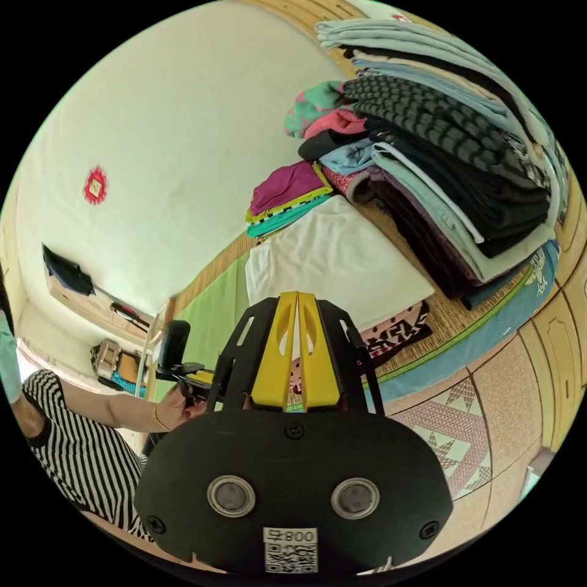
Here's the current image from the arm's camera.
the point at (197,263) distance from viewpoint	104.8 centimeters.
the point at (202,208) distance from viewpoint	78.4 centimeters.
the point at (317,276) distance from viewpoint	27.8 centimeters.
the point at (173,265) distance from viewpoint	100.5 centimeters.
